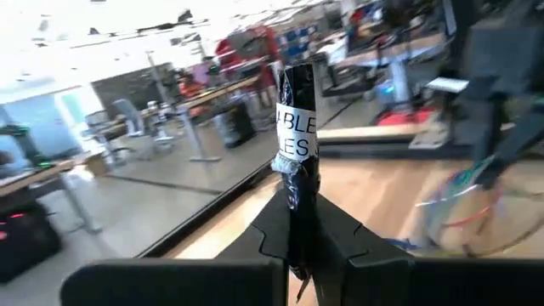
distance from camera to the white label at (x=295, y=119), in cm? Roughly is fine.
roughly 8 cm
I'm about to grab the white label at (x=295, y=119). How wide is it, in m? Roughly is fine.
roughly 0.01 m
